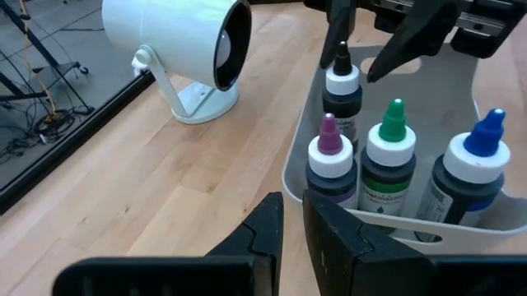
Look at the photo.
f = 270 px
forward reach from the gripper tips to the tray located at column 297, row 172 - 8.8 cm
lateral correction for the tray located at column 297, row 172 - right
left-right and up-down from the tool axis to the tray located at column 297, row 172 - right 1.4 cm; down 2.9 cm
